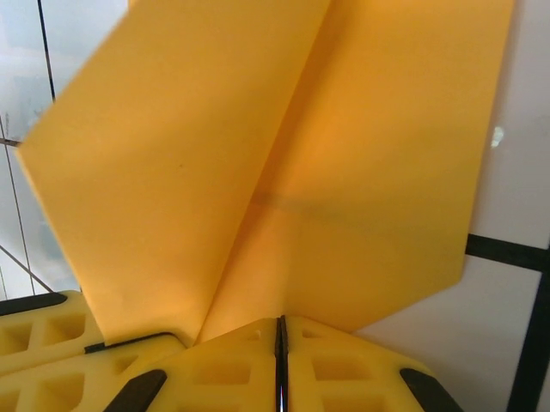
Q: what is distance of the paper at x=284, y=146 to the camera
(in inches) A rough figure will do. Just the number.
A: 3
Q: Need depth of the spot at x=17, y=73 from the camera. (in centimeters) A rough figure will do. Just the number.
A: 19
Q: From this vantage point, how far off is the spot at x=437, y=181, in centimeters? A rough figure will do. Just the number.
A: 6
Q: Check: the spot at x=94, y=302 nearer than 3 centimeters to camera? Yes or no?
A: No.
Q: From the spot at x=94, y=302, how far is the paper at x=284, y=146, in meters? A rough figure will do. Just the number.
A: 0.06
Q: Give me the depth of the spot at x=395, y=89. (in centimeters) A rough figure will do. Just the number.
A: 6
